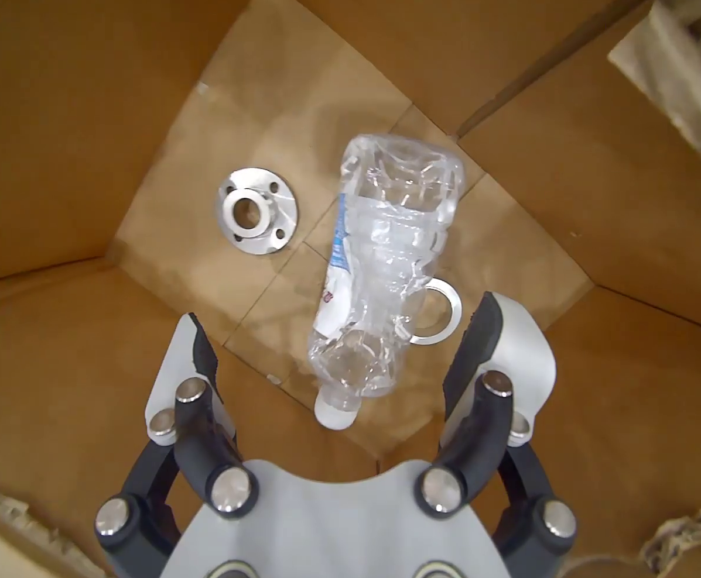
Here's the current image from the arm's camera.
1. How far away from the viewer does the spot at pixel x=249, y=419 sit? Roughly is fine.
approximately 8 inches
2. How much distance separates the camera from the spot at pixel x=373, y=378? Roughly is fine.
approximately 7 inches
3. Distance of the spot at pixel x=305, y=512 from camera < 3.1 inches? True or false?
true
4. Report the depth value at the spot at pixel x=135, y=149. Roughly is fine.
approximately 7 inches
